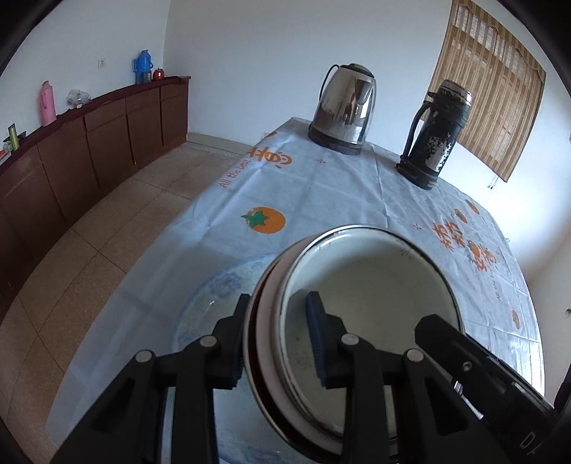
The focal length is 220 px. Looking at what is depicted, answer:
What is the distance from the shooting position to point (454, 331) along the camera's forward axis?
6.9 centimetres

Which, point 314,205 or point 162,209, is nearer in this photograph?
point 314,205

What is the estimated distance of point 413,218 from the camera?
15.00 inches

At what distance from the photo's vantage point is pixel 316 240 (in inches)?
3.85

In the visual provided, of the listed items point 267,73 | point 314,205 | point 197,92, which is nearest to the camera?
point 314,205

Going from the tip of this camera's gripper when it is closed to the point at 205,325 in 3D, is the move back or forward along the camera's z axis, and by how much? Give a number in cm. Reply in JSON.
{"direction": "forward", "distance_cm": 2.4}

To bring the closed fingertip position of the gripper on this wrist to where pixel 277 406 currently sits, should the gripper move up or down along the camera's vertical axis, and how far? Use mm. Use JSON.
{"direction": "down", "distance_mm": 17}

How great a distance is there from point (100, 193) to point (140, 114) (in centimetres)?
74.5

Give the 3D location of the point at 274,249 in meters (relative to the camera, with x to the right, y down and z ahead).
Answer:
(-0.005, 0.006, 0.261)

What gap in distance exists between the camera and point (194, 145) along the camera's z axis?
6.942 feet

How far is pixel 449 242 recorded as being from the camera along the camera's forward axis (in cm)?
35.9

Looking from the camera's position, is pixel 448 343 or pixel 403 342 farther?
pixel 403 342

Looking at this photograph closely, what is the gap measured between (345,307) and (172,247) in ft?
0.65

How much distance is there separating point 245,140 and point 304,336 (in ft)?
7.26

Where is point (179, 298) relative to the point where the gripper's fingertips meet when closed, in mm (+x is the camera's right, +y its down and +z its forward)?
(-97, 18, 63)

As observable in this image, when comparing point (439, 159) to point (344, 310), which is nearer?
point (344, 310)

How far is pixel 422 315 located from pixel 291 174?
33.7cm

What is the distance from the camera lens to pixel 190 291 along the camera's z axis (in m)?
0.20

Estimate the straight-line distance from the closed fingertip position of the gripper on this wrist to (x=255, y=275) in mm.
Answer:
61

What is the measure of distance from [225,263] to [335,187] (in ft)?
0.84

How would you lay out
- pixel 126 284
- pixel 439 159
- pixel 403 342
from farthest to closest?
pixel 439 159
pixel 126 284
pixel 403 342

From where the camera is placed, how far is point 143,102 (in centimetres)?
129.2

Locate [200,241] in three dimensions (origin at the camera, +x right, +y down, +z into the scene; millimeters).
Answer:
(-92, -3, 246)

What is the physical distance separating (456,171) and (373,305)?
2.13 m

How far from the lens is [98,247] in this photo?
3.530 ft

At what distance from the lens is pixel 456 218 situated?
0.45m

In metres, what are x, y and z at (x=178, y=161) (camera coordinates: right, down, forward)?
(-0.970, -0.802, 1.849)
